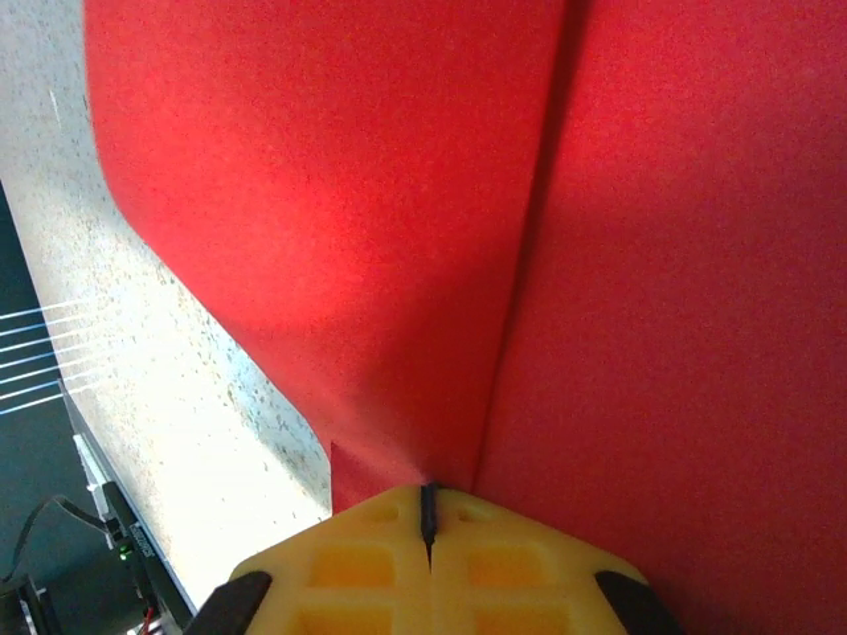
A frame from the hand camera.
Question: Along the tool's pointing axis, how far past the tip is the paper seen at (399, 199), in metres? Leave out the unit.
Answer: 0.006

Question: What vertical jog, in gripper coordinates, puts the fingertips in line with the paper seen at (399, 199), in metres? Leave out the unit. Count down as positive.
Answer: -0.055

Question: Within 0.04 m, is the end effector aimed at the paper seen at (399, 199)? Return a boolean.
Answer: False

